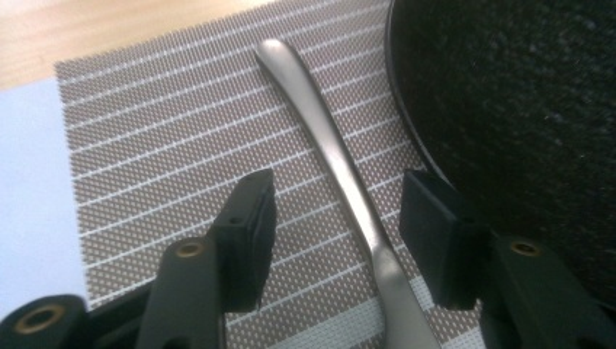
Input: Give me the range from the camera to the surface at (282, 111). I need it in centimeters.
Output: About 14.0 centimeters
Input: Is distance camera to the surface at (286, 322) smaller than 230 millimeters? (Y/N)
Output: Y
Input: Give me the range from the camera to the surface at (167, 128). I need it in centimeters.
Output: About 13.6 centimeters
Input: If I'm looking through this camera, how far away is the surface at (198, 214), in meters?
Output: About 0.122 meters
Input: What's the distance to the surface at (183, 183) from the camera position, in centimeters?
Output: About 12.6 centimeters
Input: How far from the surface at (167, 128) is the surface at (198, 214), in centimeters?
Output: About 4.2 centimeters
